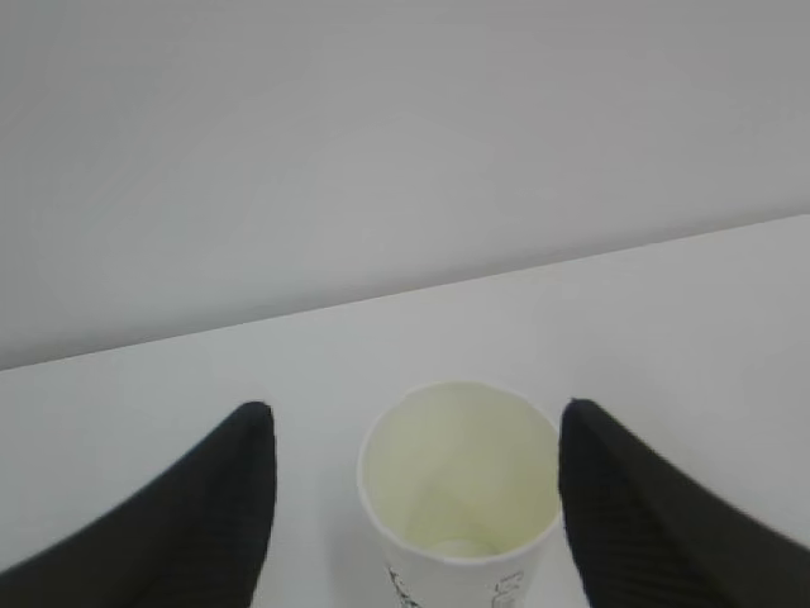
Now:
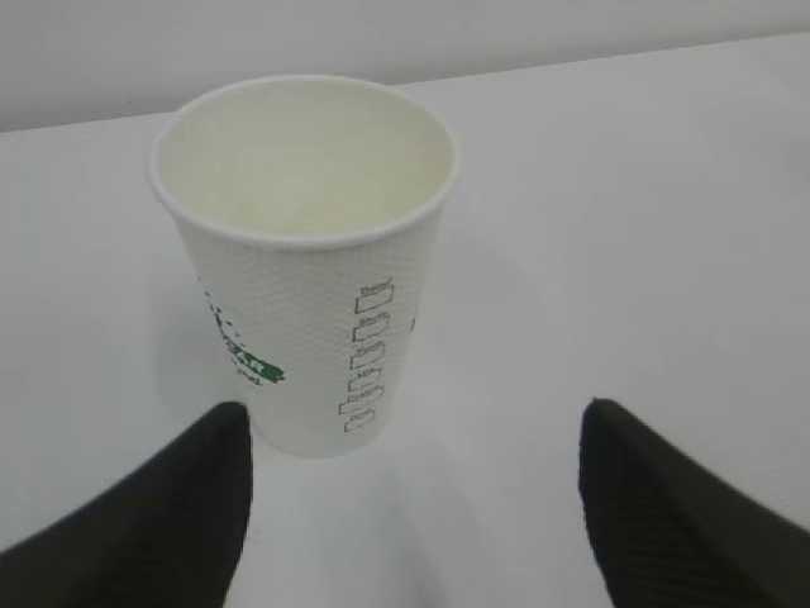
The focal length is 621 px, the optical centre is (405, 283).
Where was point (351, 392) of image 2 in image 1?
out of view
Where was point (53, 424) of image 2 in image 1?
out of view
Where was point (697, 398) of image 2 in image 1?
out of view
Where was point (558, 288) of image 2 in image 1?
hidden
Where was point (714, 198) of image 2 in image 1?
[808, 405]
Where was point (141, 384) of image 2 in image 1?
[318, 584]
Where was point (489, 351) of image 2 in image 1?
hidden
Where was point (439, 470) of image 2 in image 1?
out of view
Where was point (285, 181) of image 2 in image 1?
[436, 447]
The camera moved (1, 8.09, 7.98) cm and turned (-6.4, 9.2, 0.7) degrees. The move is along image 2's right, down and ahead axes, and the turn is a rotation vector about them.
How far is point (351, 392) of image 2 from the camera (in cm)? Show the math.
In image 1: out of view, so can't triangulate
Estimated depth ≈ 20.3 cm
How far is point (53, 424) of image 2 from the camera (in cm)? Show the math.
In image 1: out of view, so can't triangulate
Estimated depth ≈ 23.9 cm
